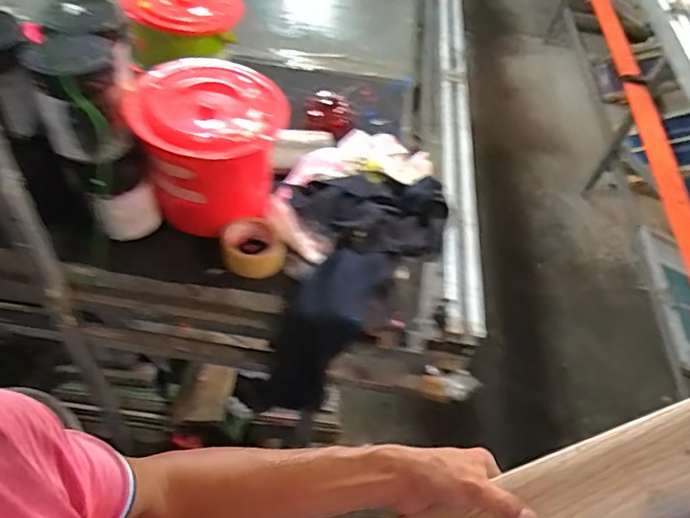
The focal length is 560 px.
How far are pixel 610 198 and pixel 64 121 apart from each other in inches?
87.12

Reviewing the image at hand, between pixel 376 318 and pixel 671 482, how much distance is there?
500mm

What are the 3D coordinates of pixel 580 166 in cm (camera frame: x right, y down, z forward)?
(102.6, -40.2, 245.2)

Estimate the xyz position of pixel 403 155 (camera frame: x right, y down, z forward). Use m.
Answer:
(0.114, -0.202, 1.103)

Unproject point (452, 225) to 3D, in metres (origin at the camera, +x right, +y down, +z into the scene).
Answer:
(0.194, -0.060, 1.010)

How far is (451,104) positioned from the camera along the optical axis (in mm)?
1260

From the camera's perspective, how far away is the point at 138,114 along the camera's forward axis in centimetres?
79.0

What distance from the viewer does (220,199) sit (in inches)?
34.04

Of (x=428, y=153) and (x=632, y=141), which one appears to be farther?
(x=632, y=141)

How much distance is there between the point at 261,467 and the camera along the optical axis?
1.657 feet

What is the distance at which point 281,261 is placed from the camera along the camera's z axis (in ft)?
2.980

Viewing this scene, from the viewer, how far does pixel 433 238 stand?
3.258 ft

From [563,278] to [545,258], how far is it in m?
0.100

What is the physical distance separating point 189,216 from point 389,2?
919 millimetres

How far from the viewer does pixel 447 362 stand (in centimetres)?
94.6

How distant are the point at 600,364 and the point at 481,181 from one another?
2.477 ft

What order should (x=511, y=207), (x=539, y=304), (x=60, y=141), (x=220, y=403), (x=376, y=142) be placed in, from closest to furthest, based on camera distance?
1. (x=60, y=141)
2. (x=376, y=142)
3. (x=220, y=403)
4. (x=539, y=304)
5. (x=511, y=207)

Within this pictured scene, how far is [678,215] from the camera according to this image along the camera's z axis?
165.3cm

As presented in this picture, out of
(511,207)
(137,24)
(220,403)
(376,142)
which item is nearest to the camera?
(137,24)

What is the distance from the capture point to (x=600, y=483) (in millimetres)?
491

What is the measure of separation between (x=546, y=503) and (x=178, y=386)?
97.7 centimetres

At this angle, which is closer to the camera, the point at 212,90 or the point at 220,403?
the point at 212,90

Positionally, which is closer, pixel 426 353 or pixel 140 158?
pixel 140 158
